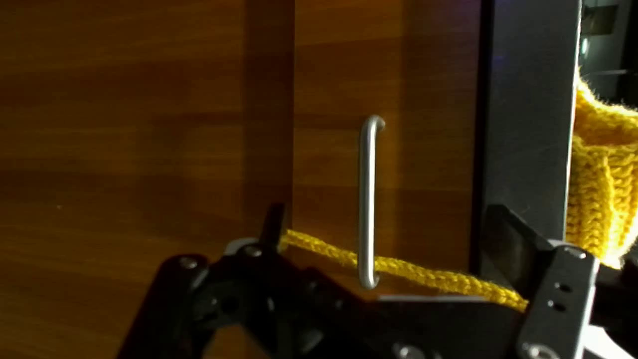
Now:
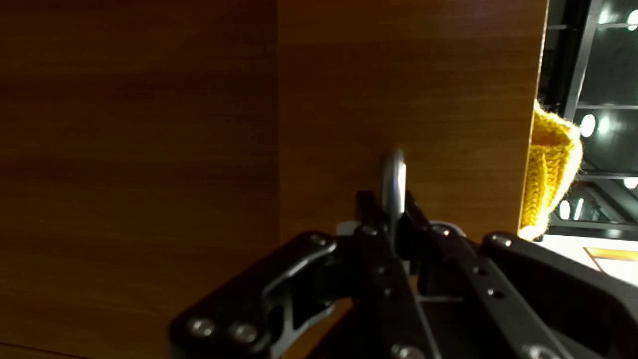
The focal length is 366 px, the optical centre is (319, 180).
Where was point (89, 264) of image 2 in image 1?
[20, 299]
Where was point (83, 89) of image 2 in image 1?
[23, 90]
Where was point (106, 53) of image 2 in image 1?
[46, 48]
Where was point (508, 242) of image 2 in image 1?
on the gripper
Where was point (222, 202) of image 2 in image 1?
[159, 225]
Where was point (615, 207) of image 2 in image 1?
out of view
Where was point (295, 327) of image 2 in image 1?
on the gripper
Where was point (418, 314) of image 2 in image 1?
on the gripper
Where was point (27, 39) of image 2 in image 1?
out of view
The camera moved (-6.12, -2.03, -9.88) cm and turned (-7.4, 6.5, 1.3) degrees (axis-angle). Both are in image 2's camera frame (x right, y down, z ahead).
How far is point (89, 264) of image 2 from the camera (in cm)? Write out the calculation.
Same point in image 1: (20, 299)
Lens distortion: small
Without the rotation = (20, 299) rotated by (7.4, -6.5, -1.3) degrees = (-41, 266)
Disparity in x = -41 - 89 = -130 px
Pixels from centre = -41 - 319 = -360 px
Depth = (focal length × move right - pixels from centre × move ahead) / disparity = (366 × (-6.12) - (-360) × (-9.88)) / (-130) = (-2239.92 - 3556.8) / (-130) = -5796.72 / (-130) = 44.6 cm
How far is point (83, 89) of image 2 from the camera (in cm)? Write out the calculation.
Same point in image 1: (23, 90)
Lens distortion: small
Without the rotation = (23, 90) rotated by (7.4, -6.5, -1.3) degrees = (-72, 33)
Disparity in x = -72 - 83 = -155 px
Pixels from centre = -72 - 319 = -391 px
Depth = (focal length × move right - pixels from centre × move ahead) / disparity = (366 × (-6.12) - (-391) × (-9.88)) / (-155) = (-2239.92 - 3863.08) / (-155) = -6103 / (-155) = 39.4 cm
